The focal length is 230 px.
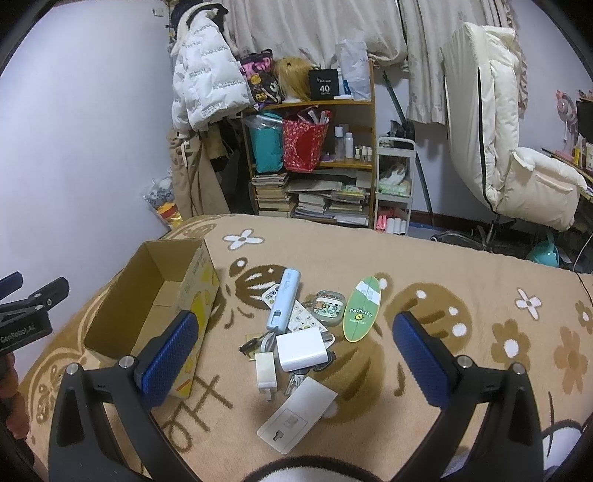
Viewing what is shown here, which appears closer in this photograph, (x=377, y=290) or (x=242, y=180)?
(x=377, y=290)

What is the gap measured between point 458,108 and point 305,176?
0.899 meters

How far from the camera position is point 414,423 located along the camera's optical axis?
0.196 metres

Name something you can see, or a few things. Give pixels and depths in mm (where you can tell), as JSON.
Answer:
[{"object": "clear cartoon case", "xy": [328, 307]}, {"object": "white charger block", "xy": [301, 349], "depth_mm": 280}, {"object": "flat white card", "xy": [298, 413], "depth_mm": 228}, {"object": "smaller white plug", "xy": [266, 375], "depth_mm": 250}, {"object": "wooden shelf", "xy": [315, 163], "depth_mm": 1068}, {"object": "cream padded chair", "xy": [512, 156]}]

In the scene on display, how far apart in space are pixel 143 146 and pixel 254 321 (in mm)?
1349

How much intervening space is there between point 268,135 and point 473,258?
1.007 m

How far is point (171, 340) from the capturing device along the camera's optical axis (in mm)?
77

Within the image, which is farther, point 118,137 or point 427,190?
point 427,190

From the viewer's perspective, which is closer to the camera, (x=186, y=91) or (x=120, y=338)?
(x=120, y=338)

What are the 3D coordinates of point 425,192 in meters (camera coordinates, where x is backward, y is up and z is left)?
(-1.241, 0.337, -0.818)

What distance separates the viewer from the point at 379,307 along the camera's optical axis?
36.4cm

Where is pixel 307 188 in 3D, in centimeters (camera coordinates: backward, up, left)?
(-123.1, 32.2, -6.8)

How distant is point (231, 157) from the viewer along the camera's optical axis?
51.19 inches

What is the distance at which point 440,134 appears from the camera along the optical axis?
100.4 centimetres

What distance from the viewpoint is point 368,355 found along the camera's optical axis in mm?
298

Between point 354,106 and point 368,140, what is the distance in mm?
211

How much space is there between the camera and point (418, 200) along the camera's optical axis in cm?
129.4

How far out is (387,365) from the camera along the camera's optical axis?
27.9 centimetres
